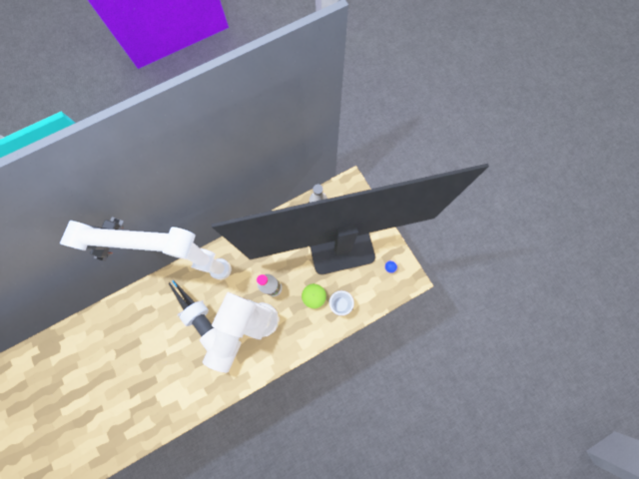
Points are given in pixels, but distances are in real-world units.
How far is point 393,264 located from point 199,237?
2.857ft

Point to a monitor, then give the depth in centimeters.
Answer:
[345,221], 89.5 centimeters

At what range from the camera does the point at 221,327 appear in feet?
2.751

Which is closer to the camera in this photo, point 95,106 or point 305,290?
point 305,290

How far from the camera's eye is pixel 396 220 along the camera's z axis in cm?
100.8

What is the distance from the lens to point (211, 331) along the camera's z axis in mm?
1029

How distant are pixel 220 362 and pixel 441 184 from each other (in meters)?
0.784

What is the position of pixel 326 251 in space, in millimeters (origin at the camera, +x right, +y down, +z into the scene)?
(26, 44, 1199)

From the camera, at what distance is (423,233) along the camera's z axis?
209.2cm

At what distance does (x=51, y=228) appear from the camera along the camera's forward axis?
948 millimetres

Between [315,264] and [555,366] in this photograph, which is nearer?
[315,264]

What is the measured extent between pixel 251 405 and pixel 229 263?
3.521ft

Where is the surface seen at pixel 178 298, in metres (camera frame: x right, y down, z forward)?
(-0.448, 0.188, 1.076)

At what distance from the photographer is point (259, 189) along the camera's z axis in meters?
1.394

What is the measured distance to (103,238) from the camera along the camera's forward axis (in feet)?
2.587

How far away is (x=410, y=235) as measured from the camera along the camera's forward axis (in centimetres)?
209.0

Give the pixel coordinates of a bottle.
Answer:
(269,284)

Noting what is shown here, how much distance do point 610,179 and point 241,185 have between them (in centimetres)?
233.0

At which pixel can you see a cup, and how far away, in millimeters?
(341,302), 1161 millimeters

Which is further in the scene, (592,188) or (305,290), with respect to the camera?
(592,188)
